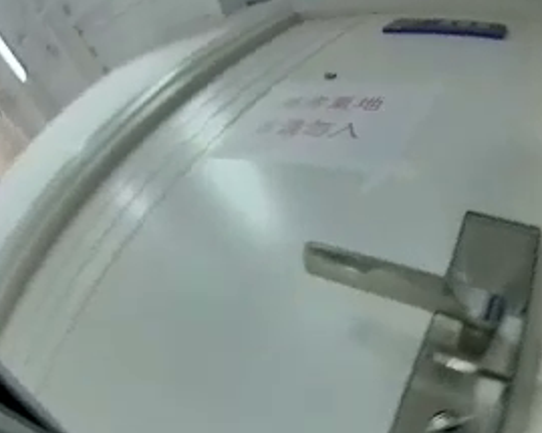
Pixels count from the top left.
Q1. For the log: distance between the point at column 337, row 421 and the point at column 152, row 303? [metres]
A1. Approx. 0.231 m

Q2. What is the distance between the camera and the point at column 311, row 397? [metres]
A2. Approx. 0.182 m

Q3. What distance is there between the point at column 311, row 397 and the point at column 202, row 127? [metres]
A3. Approx. 0.535 m

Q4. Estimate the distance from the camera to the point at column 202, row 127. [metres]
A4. Approx. 0.604 m

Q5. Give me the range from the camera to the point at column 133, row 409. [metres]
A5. Approx. 0.230 m

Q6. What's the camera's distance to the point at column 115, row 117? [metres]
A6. Approx. 0.766 m

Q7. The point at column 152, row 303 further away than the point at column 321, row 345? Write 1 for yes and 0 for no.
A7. 1

